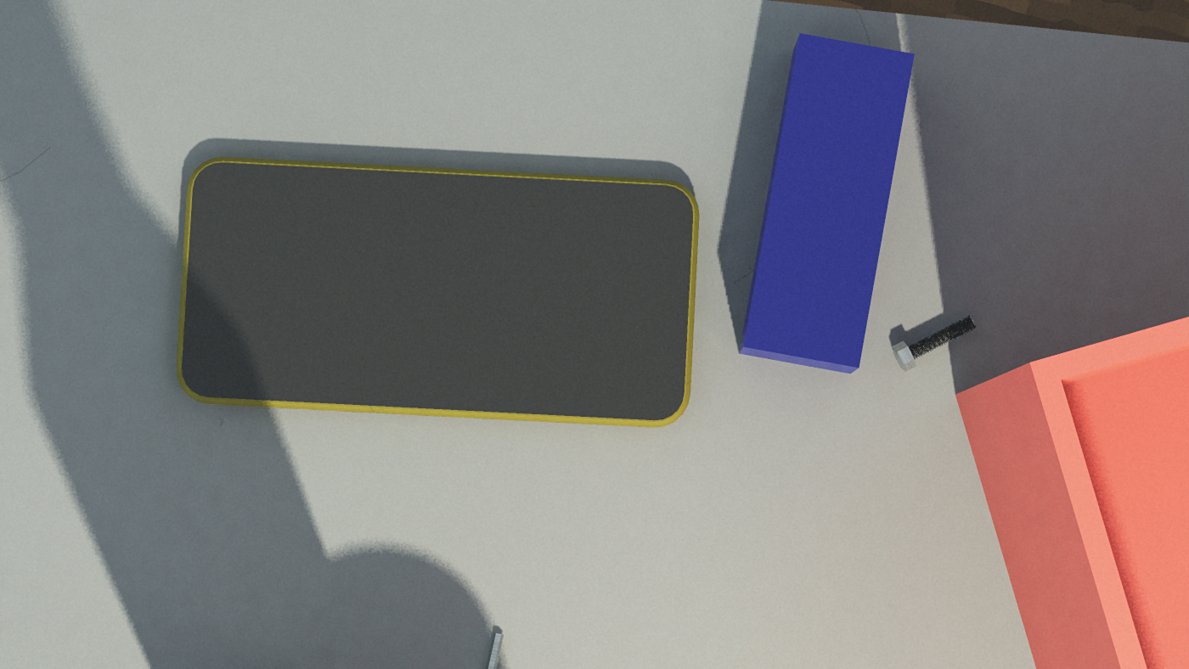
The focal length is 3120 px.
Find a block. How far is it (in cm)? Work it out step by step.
Position in the image: (826, 204)
Edges: (798, 363), (855, 43)
Size in pixels = √((855 − 798)² + (363 − 43)²) = 325 px
Physical size ≈ 10.0 cm
Distance = focal length × physical size ÷ size in pixels = 3120 × 10.0 ÷ 325 = 96.0 cm
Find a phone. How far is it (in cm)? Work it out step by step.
Position in the image: (438, 292)
Edges: (182, 278), (694, 305)
Size in pixels = √((694 − 182)² + (305 − 278)²) = 513 px
Physical size ≈ 16.0 cm
Distance = focal length × physical size ÷ size in pixels = 3120 × 16.0 ÷ 513 = 97.3 cm
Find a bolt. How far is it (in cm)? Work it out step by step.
Position in the image: (930, 343)
Edges: (897, 359), (973, 321)
Size in pixels = √((973 − 897)² + (359 − 321)²) = 85 px
Physical size ≈ 2.7 cm
Distance = focal length × physical size ÷ size in pixels = 3120 × 2.7 ÷ 85 = 99.1 cm
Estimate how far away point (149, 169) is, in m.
0.986
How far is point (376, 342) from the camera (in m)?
0.974
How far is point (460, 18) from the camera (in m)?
0.990
